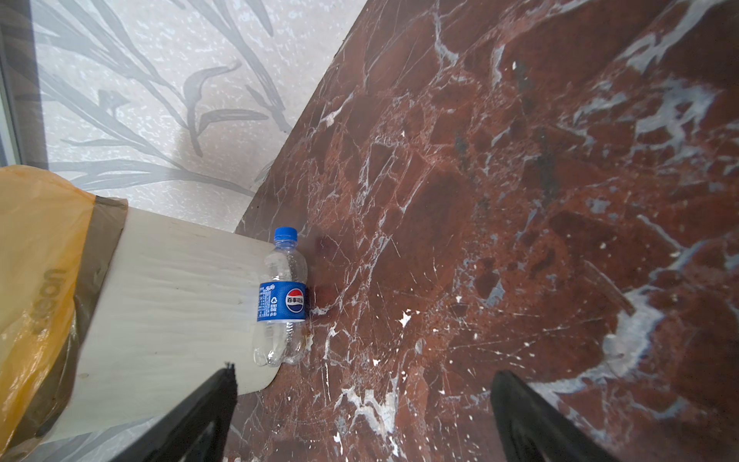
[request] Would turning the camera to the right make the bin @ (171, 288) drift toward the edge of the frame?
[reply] yes
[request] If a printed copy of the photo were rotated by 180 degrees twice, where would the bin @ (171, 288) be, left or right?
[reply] left
